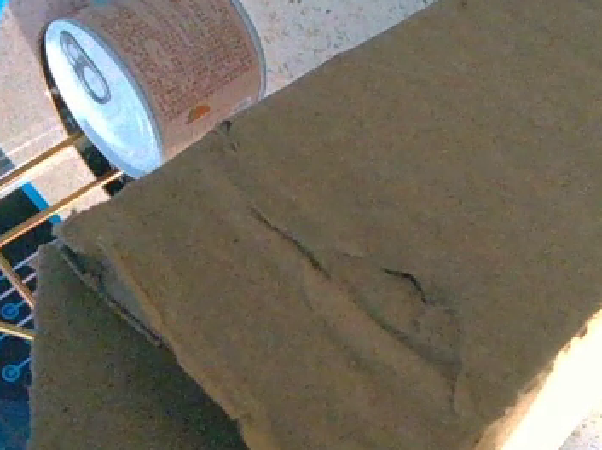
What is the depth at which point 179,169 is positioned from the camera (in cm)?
9.0

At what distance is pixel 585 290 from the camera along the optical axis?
0.267 ft

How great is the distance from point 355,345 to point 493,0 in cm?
7.0

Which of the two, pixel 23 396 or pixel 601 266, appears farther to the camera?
pixel 23 396

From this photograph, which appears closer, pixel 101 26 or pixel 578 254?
pixel 578 254

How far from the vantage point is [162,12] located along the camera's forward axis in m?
0.270

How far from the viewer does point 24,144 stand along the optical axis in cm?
63.3

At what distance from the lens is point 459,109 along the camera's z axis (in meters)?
0.098

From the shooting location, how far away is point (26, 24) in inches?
18.10

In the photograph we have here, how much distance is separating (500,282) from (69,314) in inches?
2.06

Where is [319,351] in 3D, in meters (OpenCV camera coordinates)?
(0.002, 0.014, 0.075)

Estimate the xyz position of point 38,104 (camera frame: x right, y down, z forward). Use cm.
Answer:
(-21.3, -9.7, 54.0)

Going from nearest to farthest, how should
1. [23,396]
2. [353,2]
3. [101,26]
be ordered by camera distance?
1. [353,2]
2. [101,26]
3. [23,396]

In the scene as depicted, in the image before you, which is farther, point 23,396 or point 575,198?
point 23,396

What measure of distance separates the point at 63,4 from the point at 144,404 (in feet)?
1.244

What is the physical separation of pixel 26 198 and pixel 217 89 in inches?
21.89

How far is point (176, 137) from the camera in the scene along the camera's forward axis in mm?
277

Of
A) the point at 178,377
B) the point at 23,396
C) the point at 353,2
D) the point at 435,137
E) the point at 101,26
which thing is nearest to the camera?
the point at 178,377

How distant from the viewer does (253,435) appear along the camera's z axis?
69mm

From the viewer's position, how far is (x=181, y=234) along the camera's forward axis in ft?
0.273

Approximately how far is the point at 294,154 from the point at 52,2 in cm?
37.3

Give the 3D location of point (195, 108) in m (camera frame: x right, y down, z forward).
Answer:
(-0.044, -0.048, 0.277)

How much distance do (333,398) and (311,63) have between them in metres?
0.220
